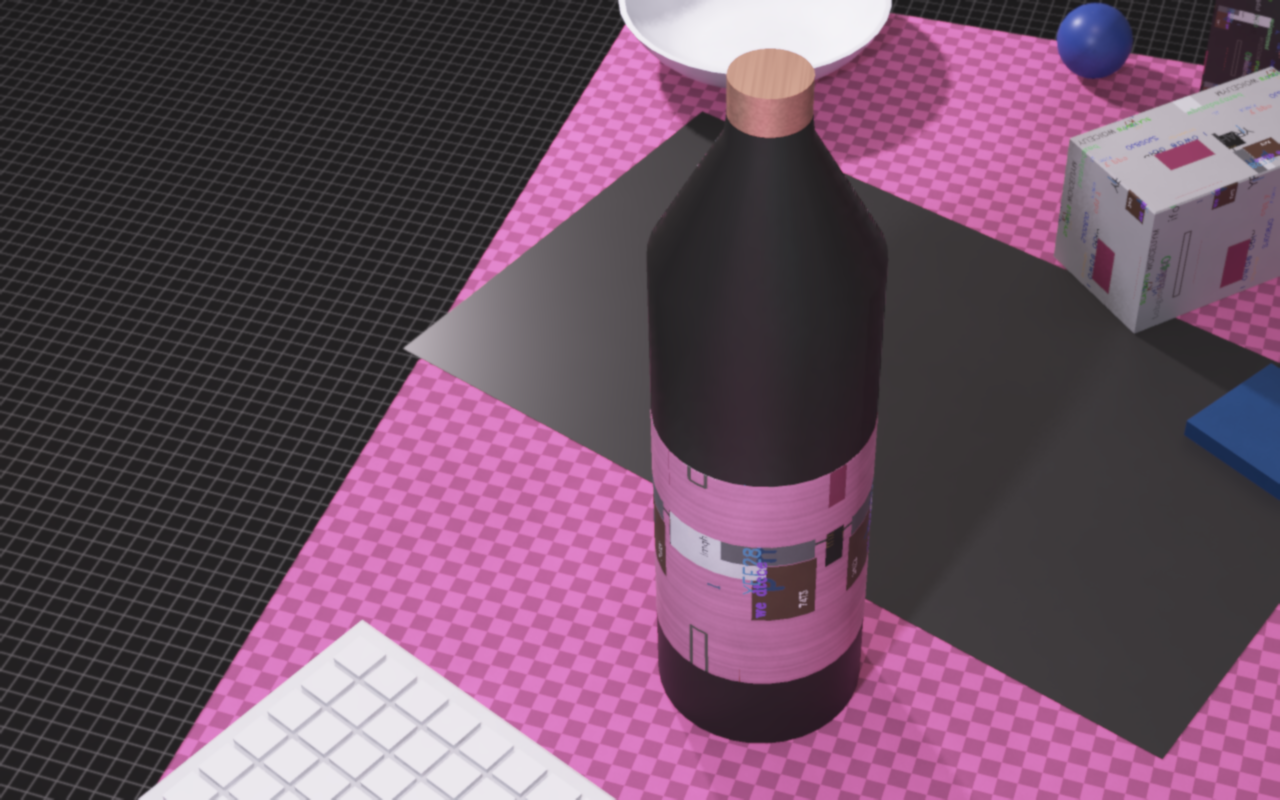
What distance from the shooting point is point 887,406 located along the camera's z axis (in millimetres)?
1072

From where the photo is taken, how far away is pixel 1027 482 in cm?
103.2

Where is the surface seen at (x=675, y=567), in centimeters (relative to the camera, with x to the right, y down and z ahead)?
(1.4, 6.7, 87.6)

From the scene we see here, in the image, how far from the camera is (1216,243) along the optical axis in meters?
1.09

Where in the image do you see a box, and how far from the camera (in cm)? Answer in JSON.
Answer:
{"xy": [1176, 202], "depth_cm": 105.8}

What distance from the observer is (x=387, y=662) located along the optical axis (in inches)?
37.01

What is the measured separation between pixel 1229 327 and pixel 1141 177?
0.10m

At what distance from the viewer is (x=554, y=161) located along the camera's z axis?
122.3 cm

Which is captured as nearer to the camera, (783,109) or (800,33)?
(783,109)

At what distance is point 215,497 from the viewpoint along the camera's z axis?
2.32m

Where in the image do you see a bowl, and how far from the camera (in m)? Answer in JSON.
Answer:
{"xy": [749, 25], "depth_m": 1.309}

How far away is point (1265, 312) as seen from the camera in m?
1.12

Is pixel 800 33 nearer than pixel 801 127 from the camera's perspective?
No

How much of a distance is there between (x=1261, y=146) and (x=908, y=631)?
1.052ft

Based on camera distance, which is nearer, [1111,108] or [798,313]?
[798,313]

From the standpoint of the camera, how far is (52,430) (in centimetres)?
239.8

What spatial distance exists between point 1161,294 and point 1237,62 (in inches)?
7.60

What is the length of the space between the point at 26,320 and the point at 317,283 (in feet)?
1.10

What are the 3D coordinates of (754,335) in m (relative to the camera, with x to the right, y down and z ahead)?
(0.040, -0.023, 0.767)
